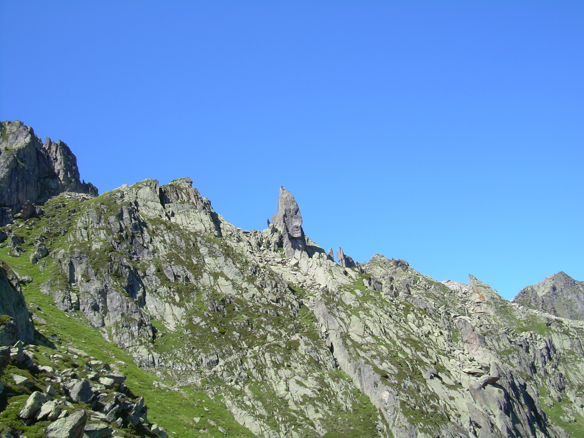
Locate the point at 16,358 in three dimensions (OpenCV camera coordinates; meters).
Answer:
(-30.49, 15.44, 49.78)

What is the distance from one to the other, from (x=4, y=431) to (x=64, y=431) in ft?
15.7

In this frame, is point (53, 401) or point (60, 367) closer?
point (53, 401)

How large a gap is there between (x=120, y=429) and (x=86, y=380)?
7299 mm

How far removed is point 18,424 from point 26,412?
4.02 feet

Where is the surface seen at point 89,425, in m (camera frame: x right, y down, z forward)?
(-20.69, 21.01, 45.94)

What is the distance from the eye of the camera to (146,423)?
60781 millimetres

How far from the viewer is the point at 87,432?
4497 cm

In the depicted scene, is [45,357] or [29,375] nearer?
[29,375]

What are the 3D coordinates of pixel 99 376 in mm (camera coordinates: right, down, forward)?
(-26310, 21472, 61438)

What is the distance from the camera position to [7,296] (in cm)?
7662

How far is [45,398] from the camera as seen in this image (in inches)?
1764

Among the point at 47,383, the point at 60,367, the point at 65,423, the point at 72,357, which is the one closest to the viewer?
the point at 65,423

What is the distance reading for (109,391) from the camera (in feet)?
187

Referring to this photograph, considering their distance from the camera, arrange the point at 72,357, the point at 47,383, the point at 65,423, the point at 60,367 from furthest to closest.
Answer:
the point at 72,357
the point at 60,367
the point at 47,383
the point at 65,423

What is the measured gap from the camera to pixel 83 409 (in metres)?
45.9

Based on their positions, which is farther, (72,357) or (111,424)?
(72,357)

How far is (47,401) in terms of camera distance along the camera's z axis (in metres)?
44.3

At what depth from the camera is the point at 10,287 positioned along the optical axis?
259 ft

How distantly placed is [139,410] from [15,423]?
20578 mm

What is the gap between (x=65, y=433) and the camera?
135 ft

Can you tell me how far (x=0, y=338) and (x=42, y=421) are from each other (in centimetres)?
1583

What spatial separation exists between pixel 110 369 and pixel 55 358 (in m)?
11.3
